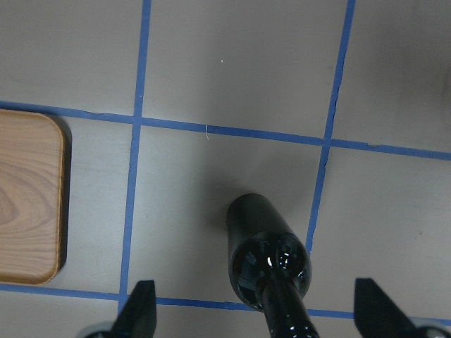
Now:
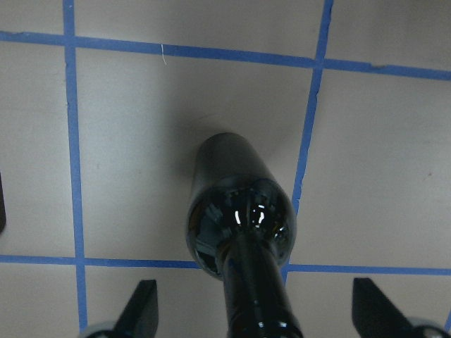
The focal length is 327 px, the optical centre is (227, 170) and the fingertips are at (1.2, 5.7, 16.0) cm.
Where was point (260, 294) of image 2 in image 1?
[290, 311]
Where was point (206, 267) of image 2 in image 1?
[243, 299]
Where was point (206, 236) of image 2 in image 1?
[247, 275]
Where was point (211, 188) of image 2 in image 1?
[248, 239]
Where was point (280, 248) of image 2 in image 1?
[300, 287]
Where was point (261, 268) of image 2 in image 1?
[291, 297]
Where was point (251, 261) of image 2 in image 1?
[282, 292]
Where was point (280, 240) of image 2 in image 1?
[300, 280]
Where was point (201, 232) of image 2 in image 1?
[243, 272]
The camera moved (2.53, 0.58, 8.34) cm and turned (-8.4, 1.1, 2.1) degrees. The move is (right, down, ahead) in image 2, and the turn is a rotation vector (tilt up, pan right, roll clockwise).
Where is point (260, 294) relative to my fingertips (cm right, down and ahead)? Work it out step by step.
In image 1: (290, 311)
Lens distortion: small
Without the rotation = (290, 311) rotated by (8.4, -1.1, -2.1) degrees = (285, 255)
Parallax in y = 255 − 294 = -39 px
Pixels from centre = 255 − 170 = 85 px
Depth = (focal length × move down − pixels from centre × move ahead) ÷ parallax = (327 × 0.58 − 85 × 8.34) ÷ (-39) = (189.66 − 708.9) ÷ (-39) = -519.24 ÷ (-39) = 13.3 cm
Right of the camera = (x − centre x) × depth ÷ focal length = (260 − 227) × 13.3 ÷ 327 = 1.3 cm
Down from the camera = (y − centre y) × depth ÷ focal length = (294 − 170) × 13.3 ÷ 327 = 5.0 cm
From the fingertips = (right, down, depth) − fingertips = (1.3, 5.0, 13.3) − (1.2, 5.7, 16.0) = (0.1, -0.7, -2.7) cm
Is that point where the fingertips would close? maybe
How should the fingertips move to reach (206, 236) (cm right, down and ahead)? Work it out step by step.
In image 1: (247, 275)
Lens distortion: small
Without the rotation = (247, 275) rotated by (8.4, -1.1, -2.1) degrees = (243, 223)
Parallax in x = 243 − 206 = 37 px
Pixels from centre = 243 − 227 = 16 px
Depth = (focal length × move right − pixels from centre × move ahead) ÷ parallax = (327 × 2.53 − 16 × 8.34) ÷ 37 = (827.31 − 133.44) ÷ 37 = 693.87 ÷ 37 = 18.8 cm
Right of the camera = (x − centre x) × depth ÷ focal length = (206 − 227) × 18.8 ÷ 327 = -1.2 cm
Down from the camera = (y − centre y) × depth ÷ focal length = (236 − 170) × 18.8 ÷ 327 = 3.8 cm
From the fingertips = (right, down, depth) − fingertips = (-1.2, 3.8, 18.8) − (1.2, 5.7, 16.0) = (-2.4, -1.9, 2.8) cm
Is that point where the fingertips would close? no
